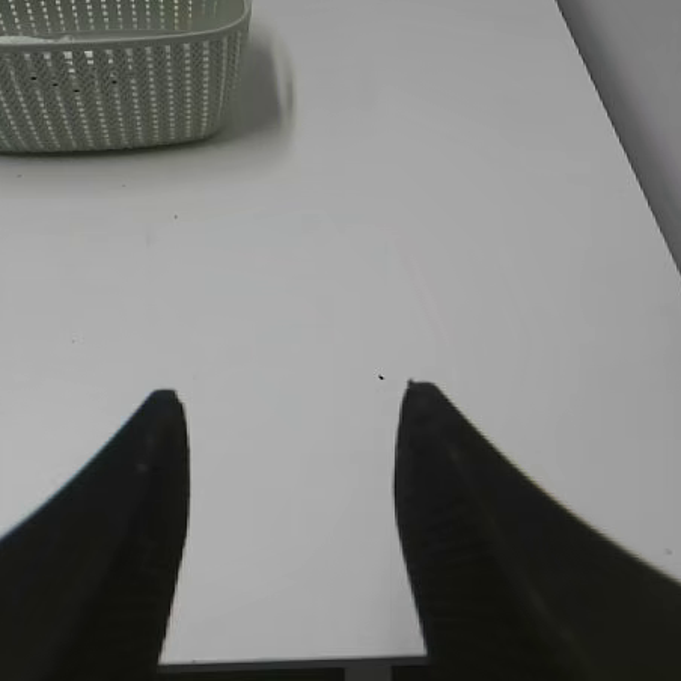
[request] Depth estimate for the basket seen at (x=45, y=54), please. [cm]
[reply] Approx. 41.2 centimetres
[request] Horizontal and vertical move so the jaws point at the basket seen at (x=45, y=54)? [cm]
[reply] Left by 13.3 centimetres, then up by 2.2 centimetres
